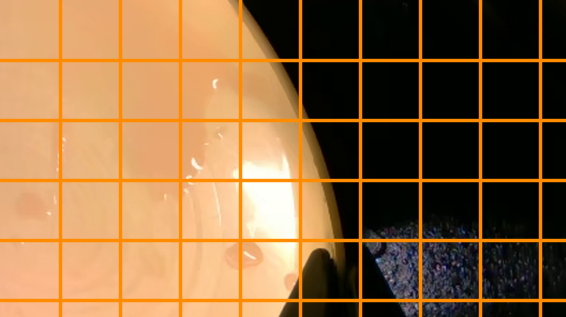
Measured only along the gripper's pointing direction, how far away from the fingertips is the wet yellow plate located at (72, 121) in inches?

1.2

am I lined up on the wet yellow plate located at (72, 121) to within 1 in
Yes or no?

no

